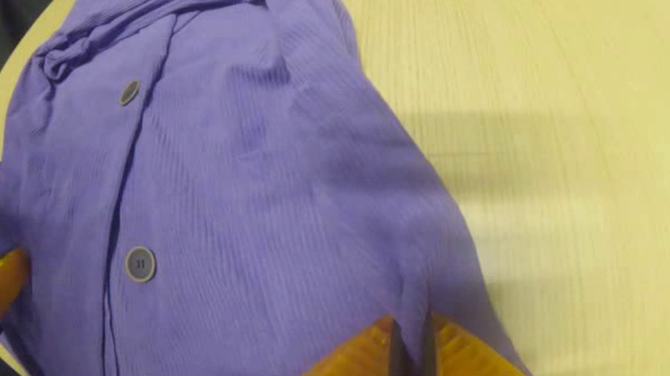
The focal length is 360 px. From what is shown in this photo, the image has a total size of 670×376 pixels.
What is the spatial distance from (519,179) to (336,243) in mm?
91

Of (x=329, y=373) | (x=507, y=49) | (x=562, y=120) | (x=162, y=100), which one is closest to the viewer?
(x=329, y=373)

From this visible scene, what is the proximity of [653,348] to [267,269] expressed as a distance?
19.3 cm

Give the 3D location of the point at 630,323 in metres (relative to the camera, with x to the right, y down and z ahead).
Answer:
(0.131, 0.075, 0.109)

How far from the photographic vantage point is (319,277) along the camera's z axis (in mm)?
153

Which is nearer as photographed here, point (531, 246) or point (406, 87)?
point (531, 246)

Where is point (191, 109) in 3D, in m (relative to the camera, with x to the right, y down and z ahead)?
(-0.091, -0.053, 0.203)

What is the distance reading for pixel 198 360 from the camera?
15.1cm

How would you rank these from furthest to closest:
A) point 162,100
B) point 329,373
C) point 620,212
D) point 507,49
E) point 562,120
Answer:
point 162,100
point 507,49
point 562,120
point 620,212
point 329,373

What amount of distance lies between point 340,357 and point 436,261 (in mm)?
59

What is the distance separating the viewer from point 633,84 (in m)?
0.150

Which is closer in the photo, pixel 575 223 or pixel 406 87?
pixel 575 223

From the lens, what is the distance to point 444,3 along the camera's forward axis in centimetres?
20.4

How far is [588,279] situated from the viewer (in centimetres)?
12.3

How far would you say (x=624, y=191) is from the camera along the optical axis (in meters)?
0.132

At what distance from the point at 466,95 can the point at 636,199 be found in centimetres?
11.1

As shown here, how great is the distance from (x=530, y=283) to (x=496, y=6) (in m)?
0.204

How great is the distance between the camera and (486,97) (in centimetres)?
16.9

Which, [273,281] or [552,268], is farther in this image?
[273,281]

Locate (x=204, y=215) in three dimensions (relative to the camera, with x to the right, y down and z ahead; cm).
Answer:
(-6.9, 1.6, 17.6)

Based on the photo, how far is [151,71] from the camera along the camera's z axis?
0.725ft

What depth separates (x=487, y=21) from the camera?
19.0cm

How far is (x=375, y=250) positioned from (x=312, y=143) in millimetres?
65
